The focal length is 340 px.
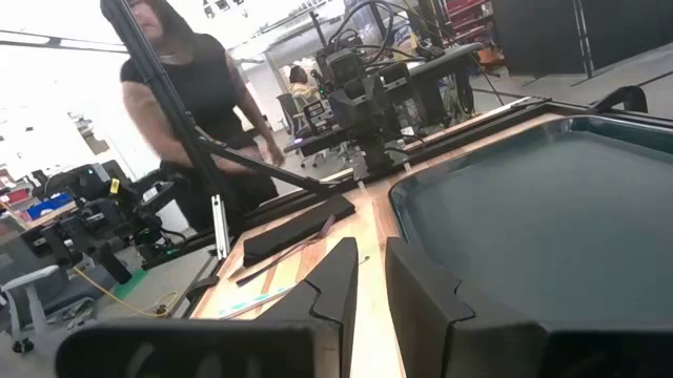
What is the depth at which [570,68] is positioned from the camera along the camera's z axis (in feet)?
11.439

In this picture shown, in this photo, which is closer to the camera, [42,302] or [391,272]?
[391,272]

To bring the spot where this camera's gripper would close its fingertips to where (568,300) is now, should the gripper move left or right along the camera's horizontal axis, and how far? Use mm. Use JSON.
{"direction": "right", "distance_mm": 182}

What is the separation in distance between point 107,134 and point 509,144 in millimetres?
4731

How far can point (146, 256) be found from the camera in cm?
83.8

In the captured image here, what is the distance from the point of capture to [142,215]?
0.781m

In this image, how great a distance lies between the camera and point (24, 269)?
2285mm

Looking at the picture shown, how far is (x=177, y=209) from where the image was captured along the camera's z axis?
88.8 centimetres

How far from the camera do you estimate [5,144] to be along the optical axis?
356.1cm

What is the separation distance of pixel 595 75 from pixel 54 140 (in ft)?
18.789

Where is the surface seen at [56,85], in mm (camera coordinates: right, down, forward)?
(-3159, -1198, 3792)

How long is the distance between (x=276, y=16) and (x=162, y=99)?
160.94 inches

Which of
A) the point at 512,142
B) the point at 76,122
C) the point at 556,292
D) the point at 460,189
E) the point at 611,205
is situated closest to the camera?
the point at 556,292

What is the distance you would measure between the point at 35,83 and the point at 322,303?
504.1 cm

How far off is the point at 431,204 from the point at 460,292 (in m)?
0.489

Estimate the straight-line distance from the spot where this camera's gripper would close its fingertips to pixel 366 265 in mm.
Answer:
366

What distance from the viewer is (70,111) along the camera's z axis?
389.1 cm

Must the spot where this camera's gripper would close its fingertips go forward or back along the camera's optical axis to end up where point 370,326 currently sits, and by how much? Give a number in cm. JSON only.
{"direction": "forward", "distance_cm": 24.8}

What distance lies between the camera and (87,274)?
6.876ft

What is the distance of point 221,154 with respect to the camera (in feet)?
2.457

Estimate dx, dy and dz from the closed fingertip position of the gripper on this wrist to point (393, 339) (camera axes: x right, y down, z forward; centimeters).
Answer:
(4.3, 12.4, 21.9)

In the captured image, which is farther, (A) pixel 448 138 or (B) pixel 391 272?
(A) pixel 448 138

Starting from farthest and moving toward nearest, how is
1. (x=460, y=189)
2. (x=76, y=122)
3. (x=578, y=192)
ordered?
(x=76, y=122) → (x=460, y=189) → (x=578, y=192)

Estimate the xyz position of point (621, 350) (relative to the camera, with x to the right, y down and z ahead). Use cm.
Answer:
(3.0, 1.7, 3.6)

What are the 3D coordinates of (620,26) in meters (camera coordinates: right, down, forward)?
(2.596, -1.523, 3.113)

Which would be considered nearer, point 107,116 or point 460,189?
point 460,189

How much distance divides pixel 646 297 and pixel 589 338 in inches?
12.30
